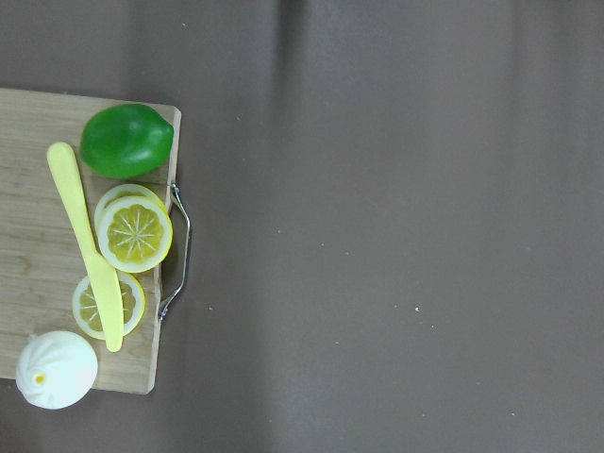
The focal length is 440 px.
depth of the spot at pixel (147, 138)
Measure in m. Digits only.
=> 0.316
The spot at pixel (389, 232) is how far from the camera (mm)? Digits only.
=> 372
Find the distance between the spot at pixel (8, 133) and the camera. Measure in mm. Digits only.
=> 357
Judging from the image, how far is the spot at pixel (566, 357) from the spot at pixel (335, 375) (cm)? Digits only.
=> 19.8
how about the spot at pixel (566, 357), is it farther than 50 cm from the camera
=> Nope.
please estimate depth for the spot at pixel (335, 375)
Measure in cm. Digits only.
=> 37.3
